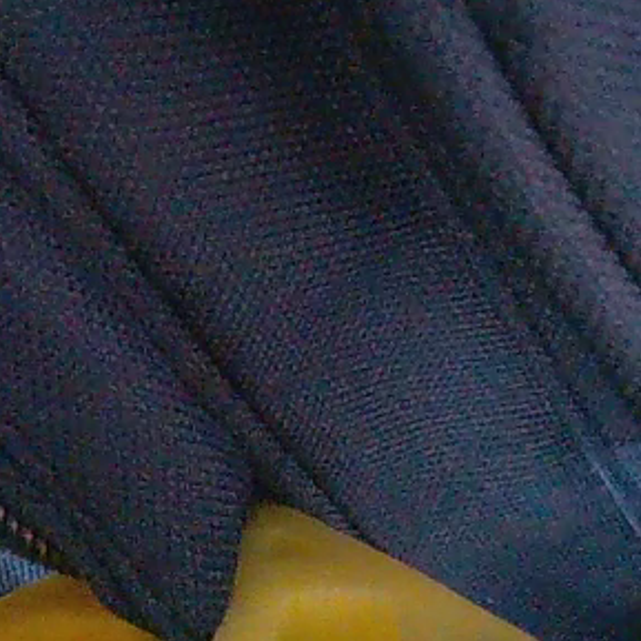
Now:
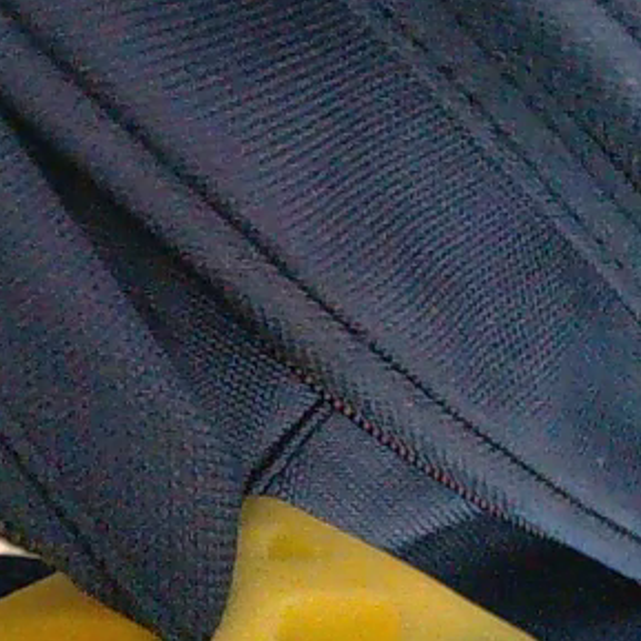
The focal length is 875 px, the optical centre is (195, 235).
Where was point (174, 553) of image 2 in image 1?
moved
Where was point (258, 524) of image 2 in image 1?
moved
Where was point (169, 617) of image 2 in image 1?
on the gripper
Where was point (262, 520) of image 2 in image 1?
moved
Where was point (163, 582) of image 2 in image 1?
on the gripper
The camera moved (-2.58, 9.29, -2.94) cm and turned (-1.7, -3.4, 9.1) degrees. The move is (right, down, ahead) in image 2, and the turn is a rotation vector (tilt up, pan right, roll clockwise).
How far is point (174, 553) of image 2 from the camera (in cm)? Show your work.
Same point in image 1: it moved, so can't triangulate
Depth by eye: about 7.0 cm
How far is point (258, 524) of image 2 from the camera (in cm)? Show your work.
Same point in image 1: it moved, so can't triangulate
Depth by eye: about 8.3 cm
